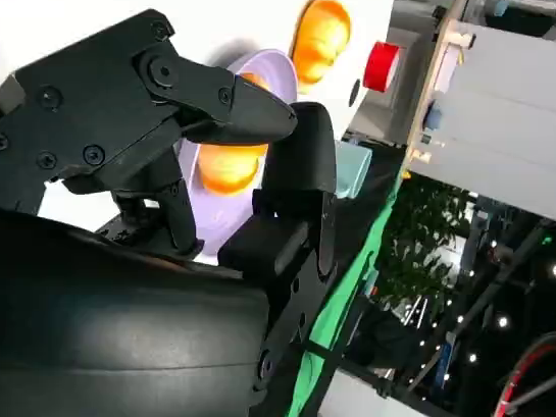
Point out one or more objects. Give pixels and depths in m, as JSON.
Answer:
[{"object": "plate", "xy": [266, 66], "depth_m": 0.358}, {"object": "loose bread", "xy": [318, 31], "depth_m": 0.415}]

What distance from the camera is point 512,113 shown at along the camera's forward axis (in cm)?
214.9

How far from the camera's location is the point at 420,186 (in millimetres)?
3834

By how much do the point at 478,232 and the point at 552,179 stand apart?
100.60 inches

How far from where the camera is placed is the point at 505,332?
4.79 metres

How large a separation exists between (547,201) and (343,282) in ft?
6.37

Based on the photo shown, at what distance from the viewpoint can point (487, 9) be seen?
227.3 centimetres

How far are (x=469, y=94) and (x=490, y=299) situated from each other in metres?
3.48

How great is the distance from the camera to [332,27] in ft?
1.37

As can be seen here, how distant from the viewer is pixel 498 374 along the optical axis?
4.88 meters

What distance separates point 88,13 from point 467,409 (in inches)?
240.47

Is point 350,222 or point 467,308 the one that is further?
point 467,308

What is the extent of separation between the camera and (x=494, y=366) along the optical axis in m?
4.89

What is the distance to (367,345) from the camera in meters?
3.42

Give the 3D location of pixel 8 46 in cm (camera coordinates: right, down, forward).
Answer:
(-11.0, -6.6, 16.0)

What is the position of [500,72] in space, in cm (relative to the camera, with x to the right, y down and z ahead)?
(116.1, -71.0, 206.0)

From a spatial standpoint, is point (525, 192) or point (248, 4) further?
point (525, 192)
